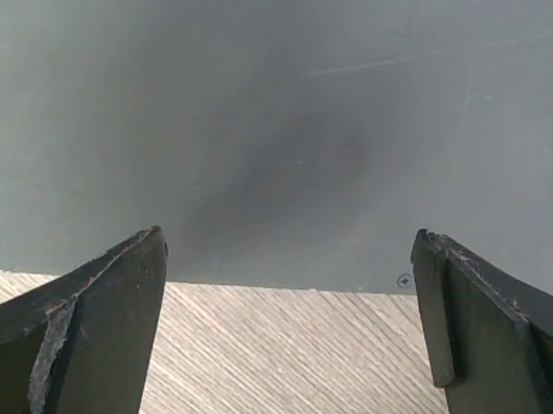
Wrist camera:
nearest to cam (the point at 150,245|the point at 208,324) ... the point at 150,245
nearest to cam (the point at 142,10|the point at 512,91) ... the point at 142,10
nearest to cam (the point at 113,212|the point at 170,297) ... the point at 113,212
the point at 317,182 camera distance ... 18 cm
